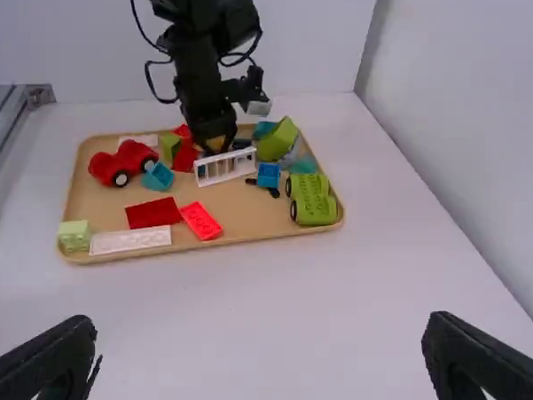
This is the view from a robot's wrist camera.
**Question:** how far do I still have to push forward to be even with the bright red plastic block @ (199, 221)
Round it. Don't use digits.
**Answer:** thirty-three centimetres

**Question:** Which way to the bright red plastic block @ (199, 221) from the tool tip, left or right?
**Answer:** left

